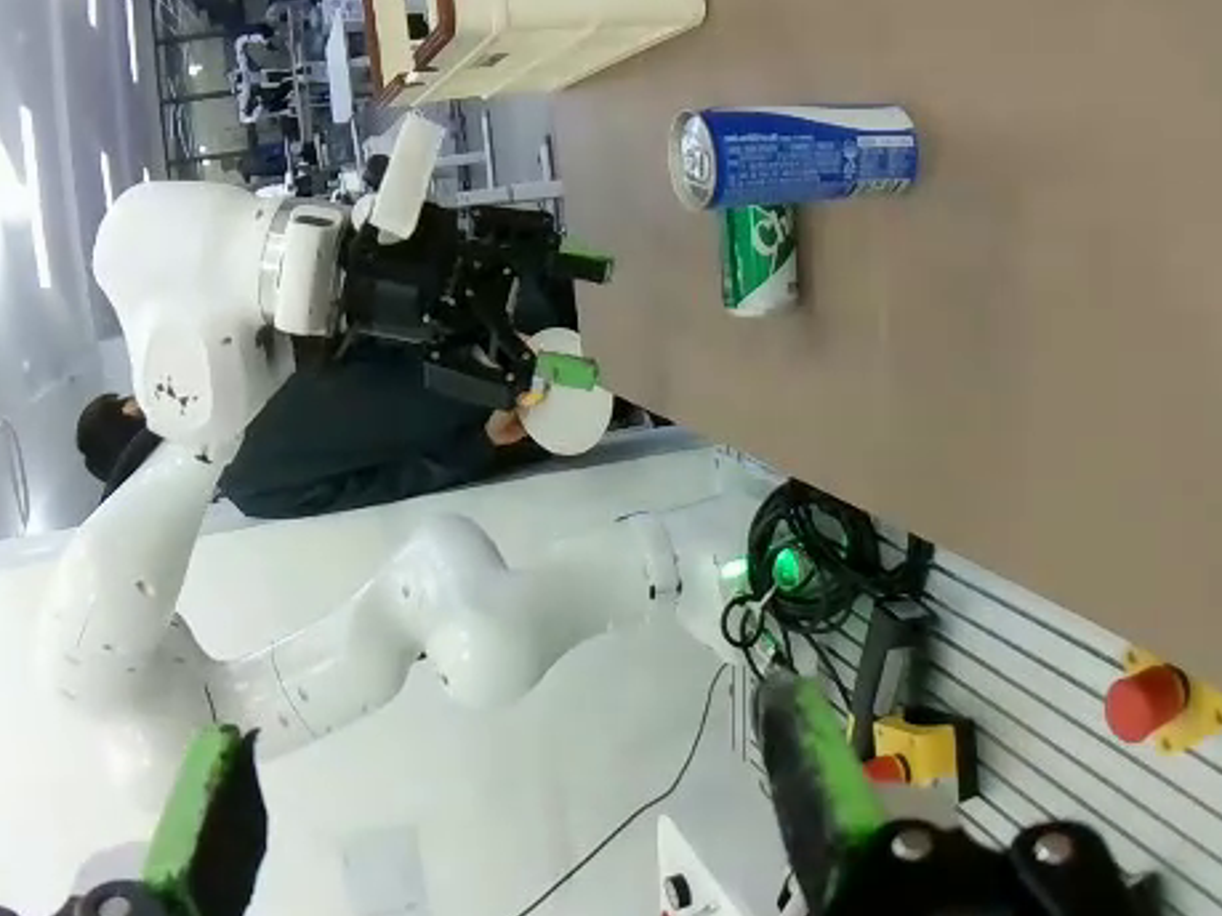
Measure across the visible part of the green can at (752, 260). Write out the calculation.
True size ~ 5.0 cm
Edge pixels: (722, 260), (797, 260)
Size in pixels = 797 - 722 = 75 px
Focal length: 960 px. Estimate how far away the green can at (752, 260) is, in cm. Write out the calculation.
Depth = focal length * true size / size in pixels = 960 * 5.0 / 75 = 64.0 cm
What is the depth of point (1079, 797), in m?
0.589
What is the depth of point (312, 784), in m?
1.841
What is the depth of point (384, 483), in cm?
182.9
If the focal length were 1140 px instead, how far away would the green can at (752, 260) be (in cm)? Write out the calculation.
Depth = focal length * true size / size in pixels = 1140 * 5.0 / 75 = 76.0 cm
